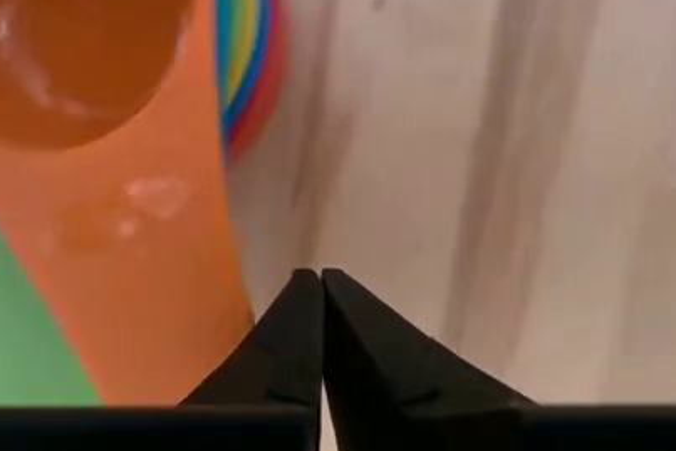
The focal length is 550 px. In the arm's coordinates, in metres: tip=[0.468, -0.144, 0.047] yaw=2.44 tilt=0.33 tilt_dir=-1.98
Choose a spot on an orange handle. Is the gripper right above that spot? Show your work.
Orange handle: pixel (237, 302)
Going straight down, the gripper lands at: (325, 268)
Gap right in the picture: about -0.015 m
Gap up in the picture: about 0.002 m
Picture right, in the arm's axes = (cos(yaw), sin(yaw)) = (cos(2.44), sin(2.44)) = (-0.764, 0.645)
Picture up, in the arm's axes = (-sin(yaw), cos(yaw)) = (-0.645, -0.764)
Move = gap right * picture right + gap up * picture up = -0.015 * (-0.764, 0.645) + 0.002 * (-0.645, -0.764) = (0.010, -0.011) m
Target = tip + move = (0.468, -0.144) + (0.010, -0.011) = (0.478, -0.155) m
Distance to move = sqrt(0.010^2 + (-0.011)^2) = 0.015 m
Lined up (within 0.02 m)? 0.015 < 0.02, so yes
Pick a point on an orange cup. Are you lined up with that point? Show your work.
Orange cup: pixel (52, 17)
Going straight down, the gripper lands at: (325, 268)
Gap right in the picture: about -0.055 m
Gap up in the picture: about 0.058 m
Picture right, in the arm's axes = (cos(yaw), sin(yaw)) = (cos(2.44), sin(2.44)) = (-0.764, 0.645)
Picture up, in the arm's axes = (-sin(yaw), cos(yaw)) = (-0.645, -0.764)
Move = gap right * picture right + gap up * picture up = -0.055 * (-0.764, 0.645) + 0.058 * (-0.645, -0.764) = (0.005, -0.080) m
Target = tip + move = (0.468, -0.144) + (0.005, -0.080) = (0.473, -0.224) m
Distance to move = sqrt(0.005^2 + (-0.080)^2) = 0.080 m
Lined up (within 0.02 m)? 0.080 >= 0.02, so no
